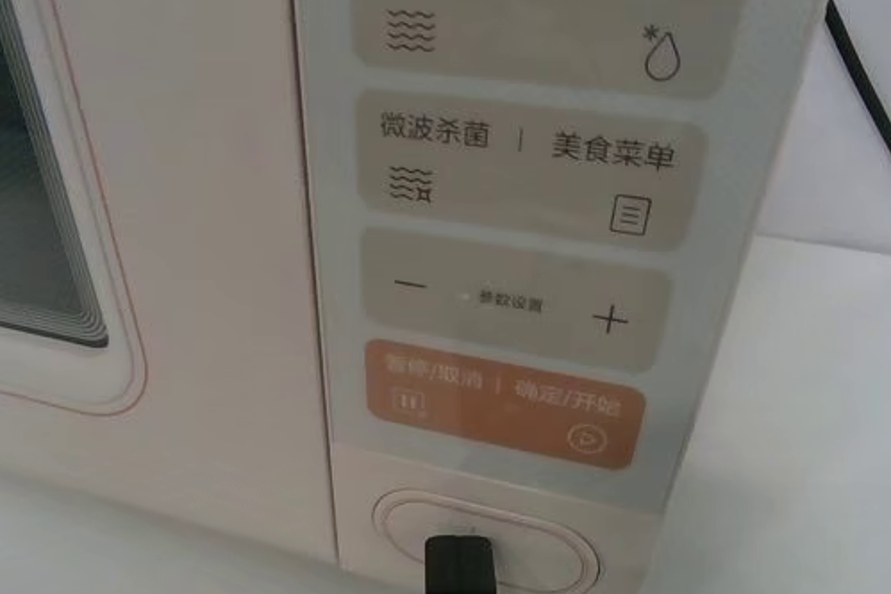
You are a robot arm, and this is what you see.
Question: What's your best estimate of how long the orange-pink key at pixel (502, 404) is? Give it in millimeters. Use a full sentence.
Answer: A ruler laid along the orange-pink key at pixel (502, 404) would read about 59 millimeters.

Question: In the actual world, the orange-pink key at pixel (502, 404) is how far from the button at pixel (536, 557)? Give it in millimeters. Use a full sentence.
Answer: The button at pixel (536, 557) lies at a distance from the orange-pink key at pixel (502, 404) of about 48 millimeters.

